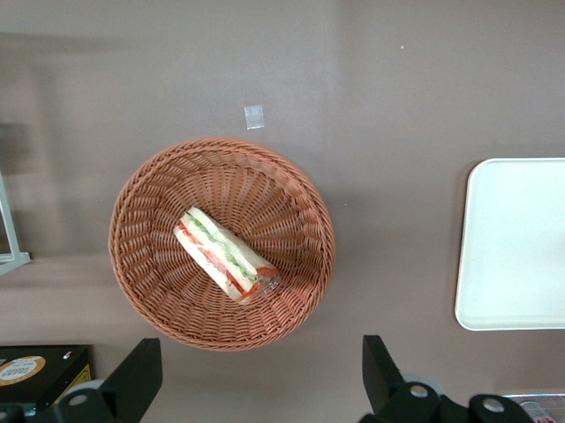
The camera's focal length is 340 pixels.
In the real scene, the point at (20, 377) and the point at (437, 140) are separated by 66.3 cm, point to point.
The distance from the camera to the point at (437, 140) is 47.9 cm.
The point at (478, 393) lies at a distance from the point at (550, 144) of about 41.1 cm.
By my estimate, the point at (550, 144) is 48.0 cm from the camera.
The point at (246, 63) lies at roughly 45.6 cm from the camera.
Comparing how far the point at (20, 377) and the point at (478, 393) are from the camera, the farther is the point at (478, 393).
By my estimate, the point at (144, 247) is 48.9 cm from the camera.
